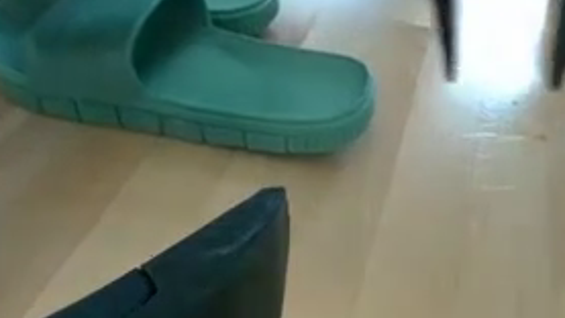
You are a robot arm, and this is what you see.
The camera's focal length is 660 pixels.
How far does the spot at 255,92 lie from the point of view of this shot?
Approximately 16.2 inches.
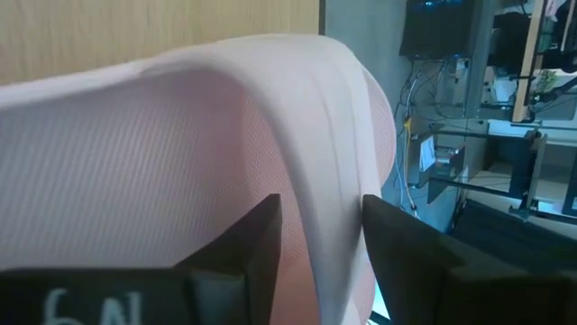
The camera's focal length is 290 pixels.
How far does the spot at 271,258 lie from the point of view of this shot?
Approximately 3.3 inches.
